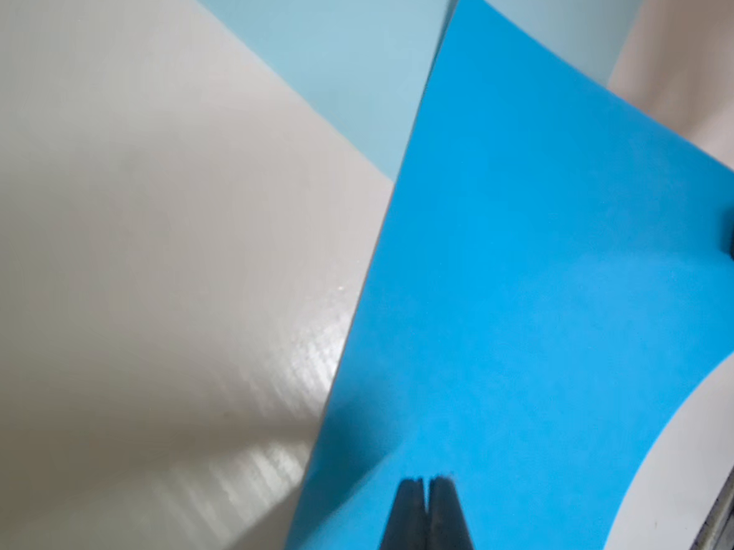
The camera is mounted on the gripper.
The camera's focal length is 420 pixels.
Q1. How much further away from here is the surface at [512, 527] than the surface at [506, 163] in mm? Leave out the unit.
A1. 24

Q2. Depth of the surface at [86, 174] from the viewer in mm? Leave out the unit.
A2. 76

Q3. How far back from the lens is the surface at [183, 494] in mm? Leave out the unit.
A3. 90

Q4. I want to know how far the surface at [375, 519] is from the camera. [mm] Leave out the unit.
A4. 113

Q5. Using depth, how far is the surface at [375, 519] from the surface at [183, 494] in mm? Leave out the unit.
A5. 49

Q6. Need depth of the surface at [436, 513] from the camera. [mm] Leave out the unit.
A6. 81

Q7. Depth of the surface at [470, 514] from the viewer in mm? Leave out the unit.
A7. 126

